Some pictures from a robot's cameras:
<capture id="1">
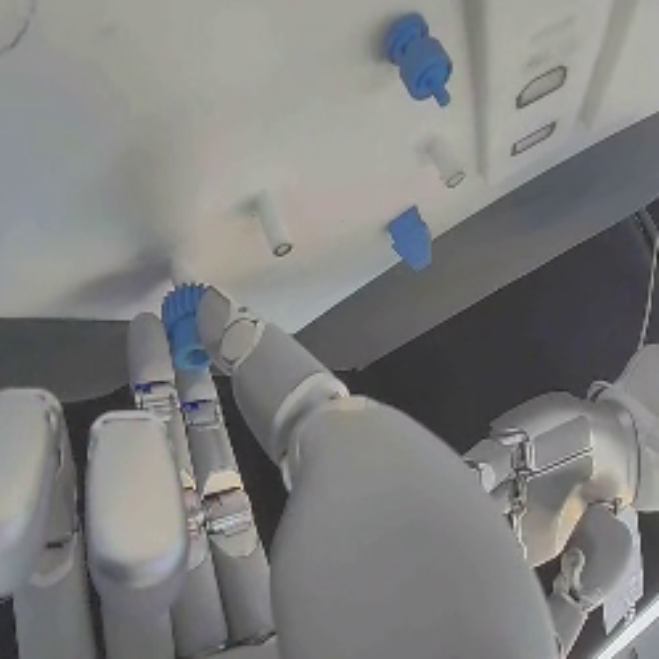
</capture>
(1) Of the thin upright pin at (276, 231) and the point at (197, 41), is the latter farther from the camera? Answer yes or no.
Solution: no
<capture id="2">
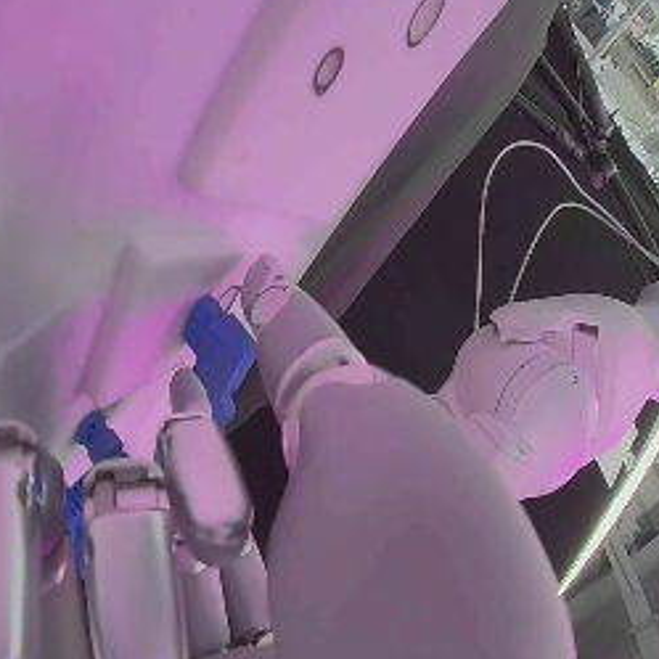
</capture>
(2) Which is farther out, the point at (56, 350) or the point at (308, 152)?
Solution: The point at (308, 152) is further away.
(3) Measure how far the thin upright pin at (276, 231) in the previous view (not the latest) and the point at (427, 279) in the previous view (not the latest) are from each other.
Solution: Roughly 24.3 centimetres.
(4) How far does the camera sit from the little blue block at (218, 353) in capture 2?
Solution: 13.1 centimetres.
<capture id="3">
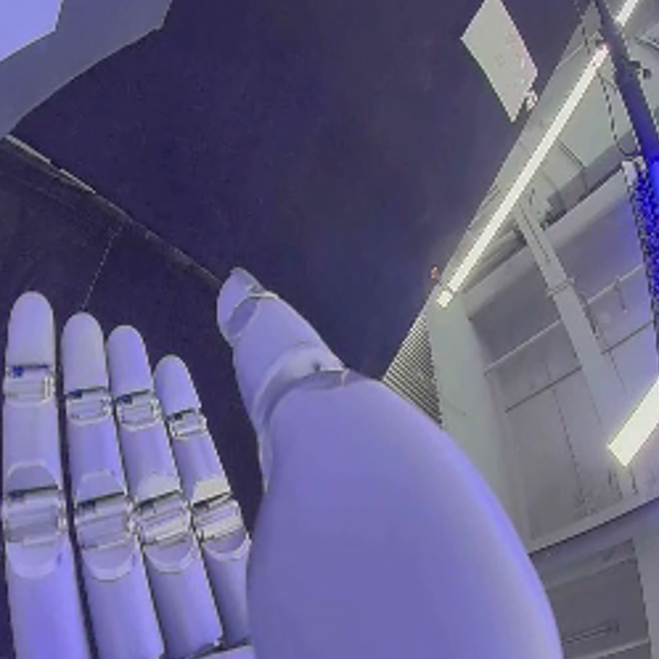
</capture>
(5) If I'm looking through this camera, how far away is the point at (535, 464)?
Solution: The point at (535, 464) sits about 241.5 centimetres away.
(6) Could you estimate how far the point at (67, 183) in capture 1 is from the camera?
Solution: It's about 8.1 centimetres away.
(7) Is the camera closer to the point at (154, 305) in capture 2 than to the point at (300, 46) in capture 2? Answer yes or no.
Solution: no
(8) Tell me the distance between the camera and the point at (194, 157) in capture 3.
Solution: Estimated at 89.7 centimetres.
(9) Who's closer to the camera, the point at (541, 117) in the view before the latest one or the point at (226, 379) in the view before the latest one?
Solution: Pretty sure it's the point at (226, 379) in the view before the latest one.
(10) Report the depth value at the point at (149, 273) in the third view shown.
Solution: The camera is 87.7 centimetres from the point at (149, 273) in the third view shown.
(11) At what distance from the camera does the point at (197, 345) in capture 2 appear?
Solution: About 13.5 centimetres from the camera.
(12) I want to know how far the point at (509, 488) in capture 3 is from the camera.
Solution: Looks like 234.0 centimetres.
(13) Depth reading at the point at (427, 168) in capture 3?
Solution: Roughly 111.5 centimetres from the viewpoint.
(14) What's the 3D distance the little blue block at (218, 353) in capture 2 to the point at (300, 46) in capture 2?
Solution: Roughly 8.8 centimetres in a straight line.
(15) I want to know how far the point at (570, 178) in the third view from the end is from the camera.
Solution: Somewhere near 25.5 centimetres.
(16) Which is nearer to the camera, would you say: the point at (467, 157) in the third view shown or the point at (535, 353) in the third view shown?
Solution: The point at (467, 157) in the third view shown is in front.
